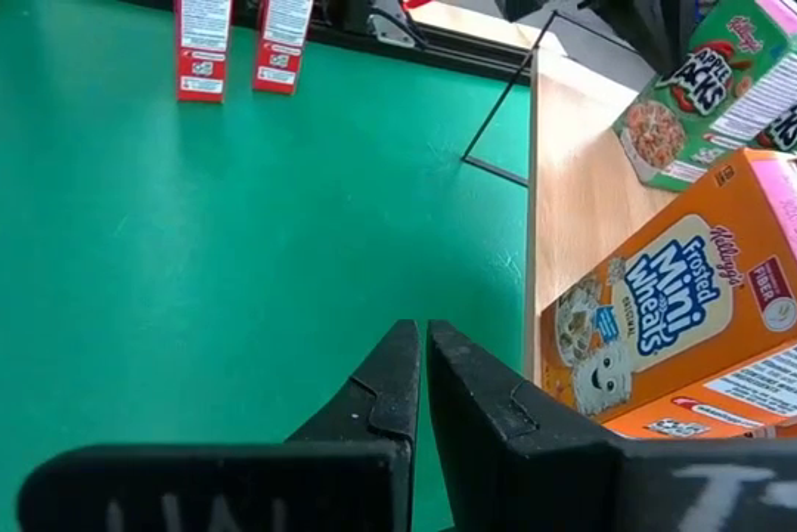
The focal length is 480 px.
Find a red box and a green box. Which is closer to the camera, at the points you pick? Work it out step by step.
Red box: at (205, 34), depth ≈ 40.3 cm
Green box: at (763, 50), depth ≈ 27.8 cm
Comparison: 27.8 < 40.3
Closer to the camera: green box
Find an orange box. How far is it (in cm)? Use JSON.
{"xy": [701, 345], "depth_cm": 14.9}
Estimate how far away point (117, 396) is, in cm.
29.7
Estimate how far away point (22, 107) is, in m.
0.393
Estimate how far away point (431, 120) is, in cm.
56.8
